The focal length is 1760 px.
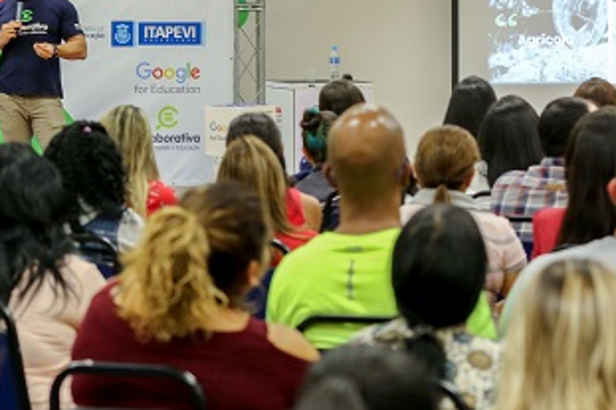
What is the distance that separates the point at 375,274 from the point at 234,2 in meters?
6.91

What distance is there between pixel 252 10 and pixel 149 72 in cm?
76

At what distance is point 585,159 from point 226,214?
1.60 metres

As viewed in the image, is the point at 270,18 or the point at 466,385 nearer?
the point at 466,385

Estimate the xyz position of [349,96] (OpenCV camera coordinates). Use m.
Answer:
(0.19, -0.50, 8.09)

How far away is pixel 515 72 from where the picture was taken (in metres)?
12.1

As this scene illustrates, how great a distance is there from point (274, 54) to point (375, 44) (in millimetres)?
736

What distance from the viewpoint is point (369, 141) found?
458 centimetres

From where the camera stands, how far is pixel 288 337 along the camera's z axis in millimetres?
3616

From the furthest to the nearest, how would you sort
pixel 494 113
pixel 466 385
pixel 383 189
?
pixel 494 113, pixel 383 189, pixel 466 385

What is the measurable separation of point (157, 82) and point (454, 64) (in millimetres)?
2255

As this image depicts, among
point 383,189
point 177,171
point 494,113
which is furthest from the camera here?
point 177,171

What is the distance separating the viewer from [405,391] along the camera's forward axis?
226 cm

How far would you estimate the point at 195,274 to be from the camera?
11.9 ft

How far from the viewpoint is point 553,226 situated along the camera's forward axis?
224 inches

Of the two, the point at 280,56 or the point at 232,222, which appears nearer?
the point at 232,222

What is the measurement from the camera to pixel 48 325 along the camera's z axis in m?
4.52

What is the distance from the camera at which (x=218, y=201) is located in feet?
12.6

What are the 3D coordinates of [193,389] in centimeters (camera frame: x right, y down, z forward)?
(-22, 35, 338)

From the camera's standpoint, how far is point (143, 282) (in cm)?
367

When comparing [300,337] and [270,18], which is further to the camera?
[270,18]

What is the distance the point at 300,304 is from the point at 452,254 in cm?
85

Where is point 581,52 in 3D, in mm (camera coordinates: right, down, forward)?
(1836, -1026, 11953)
